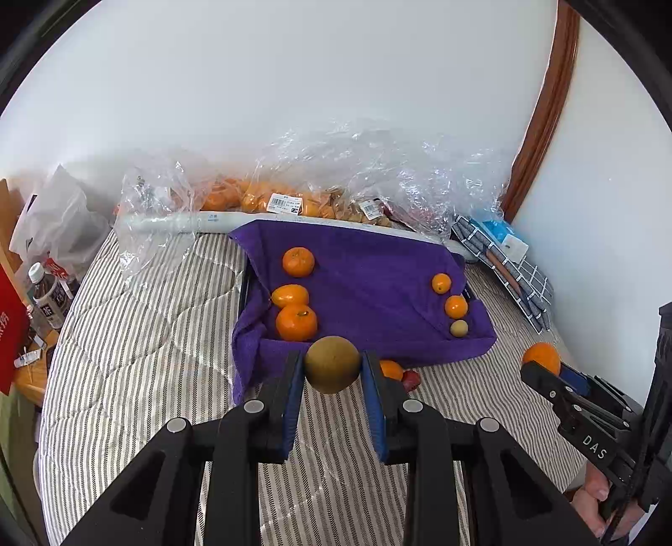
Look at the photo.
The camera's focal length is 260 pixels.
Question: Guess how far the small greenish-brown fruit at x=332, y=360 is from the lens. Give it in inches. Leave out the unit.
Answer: 4.3

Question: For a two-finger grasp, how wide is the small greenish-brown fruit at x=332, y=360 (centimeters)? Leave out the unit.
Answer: 2.6

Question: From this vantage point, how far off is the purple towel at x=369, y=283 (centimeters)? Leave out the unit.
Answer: 35.6

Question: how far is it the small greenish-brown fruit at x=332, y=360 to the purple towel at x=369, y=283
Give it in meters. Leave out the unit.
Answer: 0.257

